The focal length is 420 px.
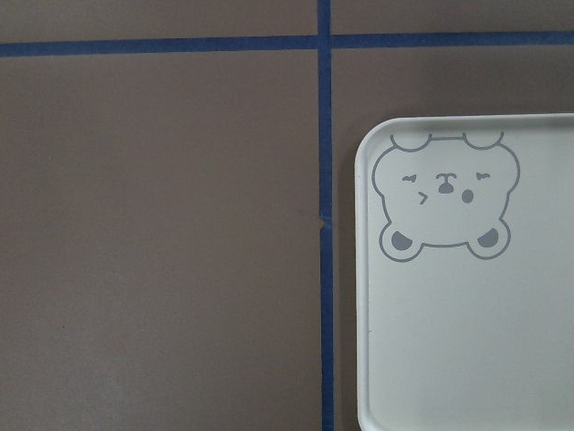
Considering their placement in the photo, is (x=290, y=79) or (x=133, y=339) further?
(x=133, y=339)

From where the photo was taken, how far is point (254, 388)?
348 mm

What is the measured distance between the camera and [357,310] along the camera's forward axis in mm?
335

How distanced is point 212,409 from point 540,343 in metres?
0.27

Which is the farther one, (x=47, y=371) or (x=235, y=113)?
(x=47, y=371)

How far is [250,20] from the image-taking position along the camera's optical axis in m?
0.32

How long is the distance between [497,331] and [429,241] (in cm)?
9.3

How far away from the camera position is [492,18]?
314mm

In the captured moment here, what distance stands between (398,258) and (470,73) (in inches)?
5.91

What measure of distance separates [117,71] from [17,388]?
271 millimetres

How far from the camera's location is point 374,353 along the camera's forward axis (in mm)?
340

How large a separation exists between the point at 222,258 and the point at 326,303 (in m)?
0.09

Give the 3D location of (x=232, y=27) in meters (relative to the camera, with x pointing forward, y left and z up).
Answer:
(0.316, 0.041, 0.139)

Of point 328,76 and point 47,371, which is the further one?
point 47,371

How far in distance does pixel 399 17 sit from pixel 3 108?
307 millimetres

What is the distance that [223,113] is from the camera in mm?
323

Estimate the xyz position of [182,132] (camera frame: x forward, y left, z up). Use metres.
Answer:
(0.325, 0.080, 0.063)

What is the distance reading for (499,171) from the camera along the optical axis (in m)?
0.33

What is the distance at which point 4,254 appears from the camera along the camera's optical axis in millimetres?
337

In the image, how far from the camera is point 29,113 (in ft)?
1.06

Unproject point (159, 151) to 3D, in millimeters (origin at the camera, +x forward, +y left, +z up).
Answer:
(327, 98, 49)
